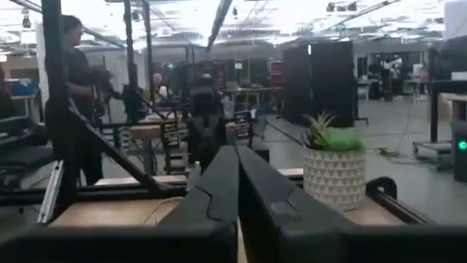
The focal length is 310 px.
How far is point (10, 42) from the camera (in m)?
4.633
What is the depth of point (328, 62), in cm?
538.5
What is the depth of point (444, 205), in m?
2.592
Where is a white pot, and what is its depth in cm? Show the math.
Location: (332, 169)
Edge pixels: (305, 178), (365, 182)
Apparent span = sqrt((365 - 305)^2 + (182 - 178)^2) = 60 px
Actual span ≈ 12.3 cm
Depth = focal length * actual span / apparent span = 310 * 12.3 / 60 = 63.5 cm
